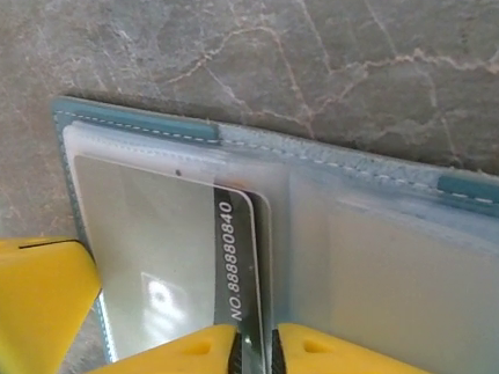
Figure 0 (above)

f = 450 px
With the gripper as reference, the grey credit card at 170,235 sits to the left.
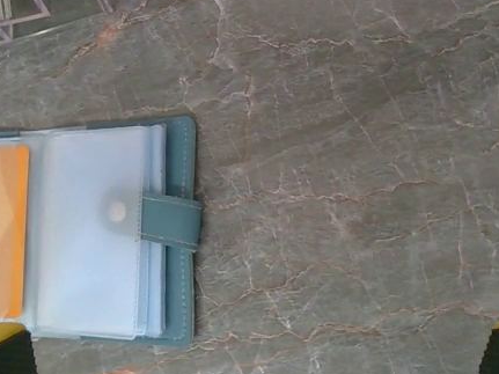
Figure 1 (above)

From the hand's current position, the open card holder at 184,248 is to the left.
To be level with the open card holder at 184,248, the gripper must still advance 4 in.
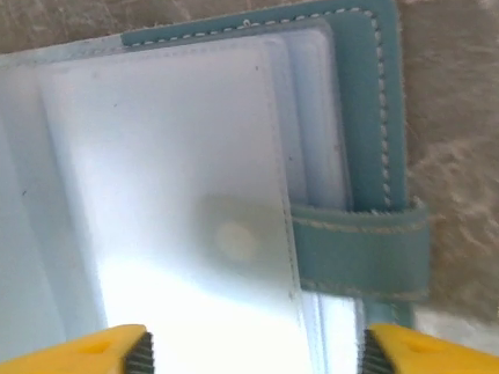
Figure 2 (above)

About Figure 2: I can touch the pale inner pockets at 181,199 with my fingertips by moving 1 in left, 1 in up and 1 in forward.
